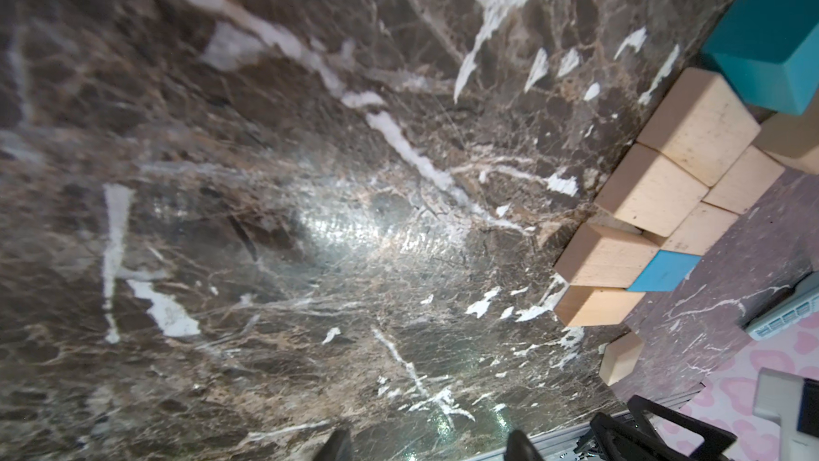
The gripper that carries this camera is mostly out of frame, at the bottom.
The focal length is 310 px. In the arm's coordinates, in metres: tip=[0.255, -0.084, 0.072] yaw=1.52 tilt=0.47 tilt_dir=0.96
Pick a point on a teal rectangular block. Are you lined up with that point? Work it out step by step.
Teal rectangular block: at (774, 42)
Going straight down, the gripper lands at: (374, 306)
Error right in the image ~ 0.144 m
Error up in the image ~ 0.088 m
Image right, in the arm's axes = (cos(yaw), sin(yaw)) = (cos(1.52), sin(1.52)) = (0.051, 0.999)
Image up, in the arm's axes = (-sin(yaw), cos(yaw)) = (-0.999, 0.051)
Move = error right * image right + error up * image up = 0.144 * (0.051, 0.999) + 0.088 * (-0.999, 0.051) = (-0.081, 0.148) m
Goal = tip + move = (0.255, -0.084) + (-0.081, 0.148) = (0.174, 0.064) m
Distance to move = sqrt((-0.081)**2 + 0.148**2) = 0.169 m
Lined up (within 0.02 m)? 0.169 >= 0.02, so no
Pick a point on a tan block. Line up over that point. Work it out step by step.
Tan block: at (701, 126)
Going straight down, the gripper lands at: (374, 306)
Error right in the image ~ 0.143 m
Error up in the image ~ 0.061 m
Image right, in the arm's axes = (cos(yaw), sin(yaw)) = (cos(1.52), sin(1.52)) = (0.051, 0.999)
Image up, in the arm's axes = (-sin(yaw), cos(yaw)) = (-0.999, 0.051)
Move = error right * image right + error up * image up = 0.143 * (0.051, 0.999) + 0.061 * (-0.999, 0.051) = (-0.054, 0.146) m
Goal = tip + move = (0.255, -0.084) + (-0.054, 0.146) = (0.201, 0.062) m
Distance to move = sqrt((-0.054)**2 + 0.146**2) = 0.156 m
Already lined up (within 0.02 m)? 0.156 >= 0.02, so no
